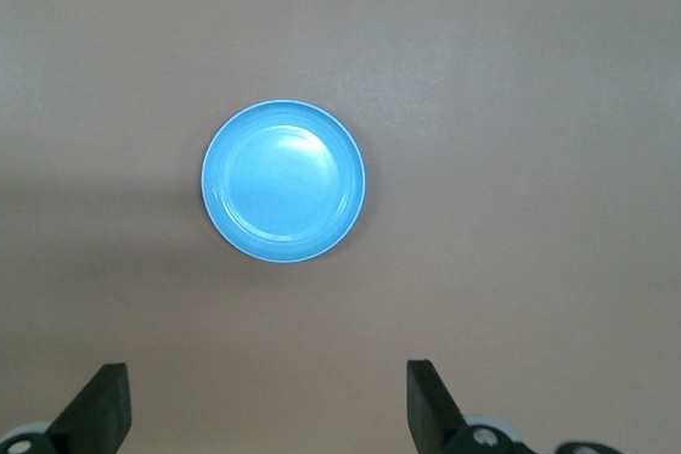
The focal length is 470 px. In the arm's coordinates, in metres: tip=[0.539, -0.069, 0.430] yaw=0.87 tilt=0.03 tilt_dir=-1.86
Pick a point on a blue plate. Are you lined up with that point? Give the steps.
Blue plate: pixel (283, 181)
Going straight down, the gripper lands at: (297, 201)
Gap right in the picture ≈ -0.016 m
Gap up in the picture ≈ 0.024 m
Picture right, in the arm's axes = (cos(yaw), sin(yaw)) = (cos(0.87), sin(0.87)) = (0.645, 0.764)
Picture up, in the arm's axes = (-sin(yaw), cos(yaw)) = (-0.764, 0.645)
Move = gap right * picture right + gap up * picture up = -0.016 * (0.645, 0.764) + 0.024 * (-0.764, 0.645) = (-0.029, 0.003) m
New position = tip + move = (0.539, -0.069) + (-0.029, 0.003) = (0.510, -0.066) m
Length of the move = sqrt((-0.029)^2 + 0.003^2) = 0.029 m
Lined up (within 0.02 m)? 0.029 >= 0.02, so no
